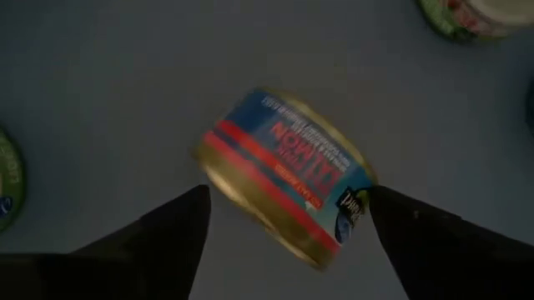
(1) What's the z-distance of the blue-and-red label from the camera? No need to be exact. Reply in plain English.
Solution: By my estimate, the blue-and-red label is 9 cm from the camera.
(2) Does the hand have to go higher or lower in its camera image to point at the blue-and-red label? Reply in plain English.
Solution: To face the blue-and-red label head-on, the arm should shift in its camera frame up.
